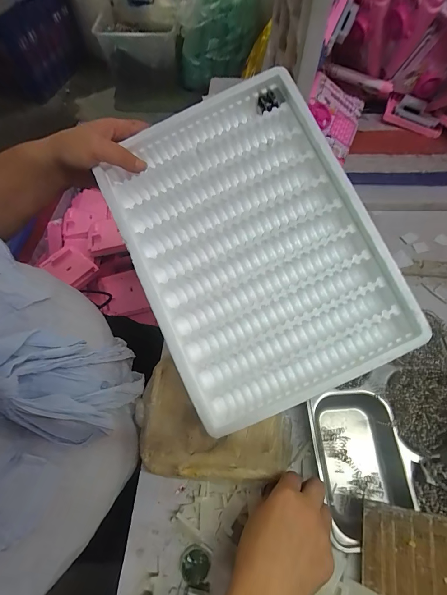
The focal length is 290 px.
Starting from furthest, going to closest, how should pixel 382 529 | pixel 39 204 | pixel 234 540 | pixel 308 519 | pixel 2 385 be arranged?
pixel 39 204 → pixel 234 540 → pixel 382 529 → pixel 308 519 → pixel 2 385

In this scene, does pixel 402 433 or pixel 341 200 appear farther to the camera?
pixel 402 433

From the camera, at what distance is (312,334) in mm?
331

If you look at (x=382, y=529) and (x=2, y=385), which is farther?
(x=382, y=529)

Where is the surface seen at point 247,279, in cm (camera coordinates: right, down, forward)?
(2.8, -1.9, 32.7)

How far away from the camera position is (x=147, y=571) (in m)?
0.323

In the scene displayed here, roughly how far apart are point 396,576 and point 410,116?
0.812m

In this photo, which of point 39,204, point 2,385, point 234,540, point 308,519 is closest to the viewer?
point 2,385

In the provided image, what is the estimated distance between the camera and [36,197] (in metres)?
0.377

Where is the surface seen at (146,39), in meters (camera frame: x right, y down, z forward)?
(-0.458, -1.555, 1.859)

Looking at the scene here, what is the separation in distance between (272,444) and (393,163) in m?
0.604

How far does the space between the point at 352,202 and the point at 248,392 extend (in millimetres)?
238

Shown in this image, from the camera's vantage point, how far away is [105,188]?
34.6 centimetres

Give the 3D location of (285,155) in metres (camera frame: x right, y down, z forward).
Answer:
(0.074, -0.165, 0.348)

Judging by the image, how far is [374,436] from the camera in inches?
15.01

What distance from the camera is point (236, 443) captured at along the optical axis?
1.193ft

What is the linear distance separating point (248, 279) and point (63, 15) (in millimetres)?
2516

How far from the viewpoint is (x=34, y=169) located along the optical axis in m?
0.354

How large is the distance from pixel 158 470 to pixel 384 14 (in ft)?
2.543

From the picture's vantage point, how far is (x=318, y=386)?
0.292m

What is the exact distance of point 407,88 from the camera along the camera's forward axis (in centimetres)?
63.4

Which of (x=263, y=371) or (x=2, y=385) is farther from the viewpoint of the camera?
(x=263, y=371)

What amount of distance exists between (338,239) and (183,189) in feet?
0.619
